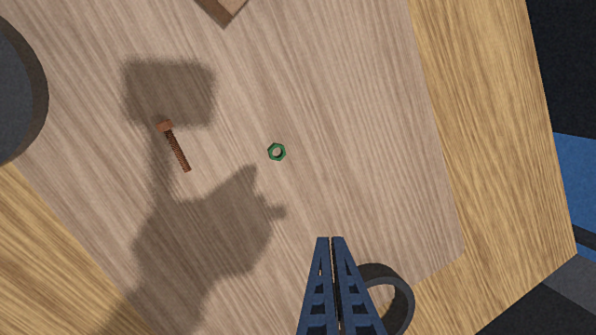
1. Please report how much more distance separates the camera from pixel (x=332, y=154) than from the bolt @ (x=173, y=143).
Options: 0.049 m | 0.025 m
0.049 m
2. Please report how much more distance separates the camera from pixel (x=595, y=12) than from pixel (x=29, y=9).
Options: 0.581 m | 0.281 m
0.281 m
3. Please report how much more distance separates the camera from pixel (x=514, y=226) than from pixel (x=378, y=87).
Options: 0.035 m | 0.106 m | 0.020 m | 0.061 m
0.106 m
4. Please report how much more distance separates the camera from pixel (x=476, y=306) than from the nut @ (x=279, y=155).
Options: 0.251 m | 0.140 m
0.140 m
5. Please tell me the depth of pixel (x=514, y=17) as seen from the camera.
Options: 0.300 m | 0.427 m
0.300 m
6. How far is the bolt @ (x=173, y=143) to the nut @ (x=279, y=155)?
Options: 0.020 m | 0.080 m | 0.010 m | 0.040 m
0.080 m
